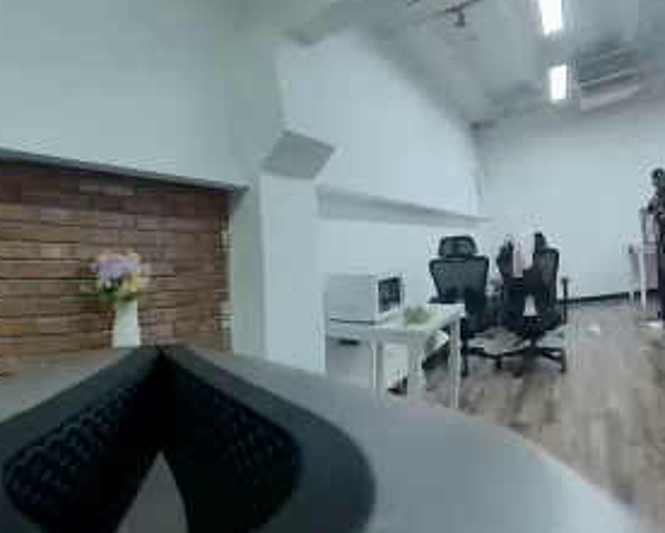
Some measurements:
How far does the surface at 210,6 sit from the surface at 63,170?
The distance is about 1.05 m.
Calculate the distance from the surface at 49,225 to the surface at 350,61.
Roughly 2.37 m.
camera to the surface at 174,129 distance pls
1.15 m, roughly.
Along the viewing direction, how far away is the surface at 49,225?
It's about 0.88 m away.
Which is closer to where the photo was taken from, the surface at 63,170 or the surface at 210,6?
It looks like the surface at 63,170 is nearer.
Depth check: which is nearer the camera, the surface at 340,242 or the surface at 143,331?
Pretty sure it's the surface at 143,331.
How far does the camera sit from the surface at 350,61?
It's roughly 2.50 m from the lens.
